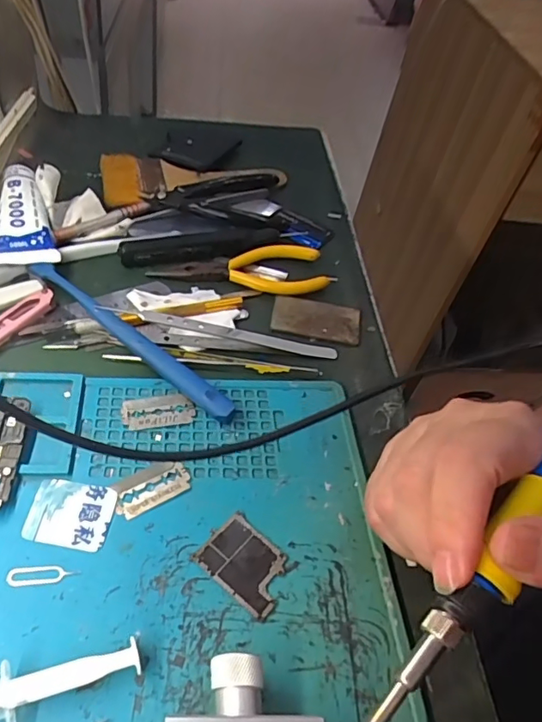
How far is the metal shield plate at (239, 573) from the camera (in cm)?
25.3
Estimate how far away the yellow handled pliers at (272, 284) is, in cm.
39.3
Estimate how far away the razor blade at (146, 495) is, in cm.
27.6
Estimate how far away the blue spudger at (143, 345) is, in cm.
33.5
